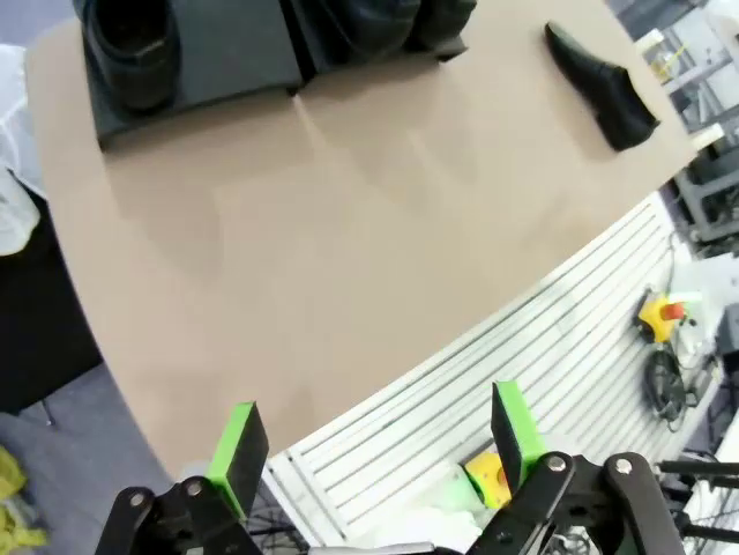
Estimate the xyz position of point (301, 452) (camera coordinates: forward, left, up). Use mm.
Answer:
(516, 93, -221)

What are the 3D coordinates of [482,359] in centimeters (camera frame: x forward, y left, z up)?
(62.3, -16.8, -11.4)

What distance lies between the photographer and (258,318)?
396 millimetres

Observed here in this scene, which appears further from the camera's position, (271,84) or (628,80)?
(628,80)

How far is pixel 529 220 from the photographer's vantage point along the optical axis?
0.528 metres

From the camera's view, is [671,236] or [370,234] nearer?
[370,234]

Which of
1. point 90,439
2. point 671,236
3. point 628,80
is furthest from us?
point 90,439

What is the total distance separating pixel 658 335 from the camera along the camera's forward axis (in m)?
0.710

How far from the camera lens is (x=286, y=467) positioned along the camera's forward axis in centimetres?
50.5

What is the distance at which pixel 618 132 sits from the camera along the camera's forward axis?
0.592 m

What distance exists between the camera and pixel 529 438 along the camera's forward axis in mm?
105

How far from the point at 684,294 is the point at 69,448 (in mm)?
1727

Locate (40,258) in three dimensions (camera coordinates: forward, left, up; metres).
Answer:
(0.726, 0.741, 0.058)

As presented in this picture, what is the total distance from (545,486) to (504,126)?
55.5cm

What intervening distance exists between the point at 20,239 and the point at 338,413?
859 millimetres

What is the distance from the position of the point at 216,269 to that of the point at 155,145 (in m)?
0.155

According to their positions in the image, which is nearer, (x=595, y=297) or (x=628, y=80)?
(x=628, y=80)

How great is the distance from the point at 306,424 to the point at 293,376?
0.050m

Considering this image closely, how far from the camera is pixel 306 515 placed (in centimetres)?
49.8

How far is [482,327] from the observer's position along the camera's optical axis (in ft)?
2.076

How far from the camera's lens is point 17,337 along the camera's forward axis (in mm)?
671

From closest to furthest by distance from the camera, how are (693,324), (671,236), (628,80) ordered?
(628,80) < (693,324) < (671,236)

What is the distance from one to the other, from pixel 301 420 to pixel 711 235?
2725 millimetres
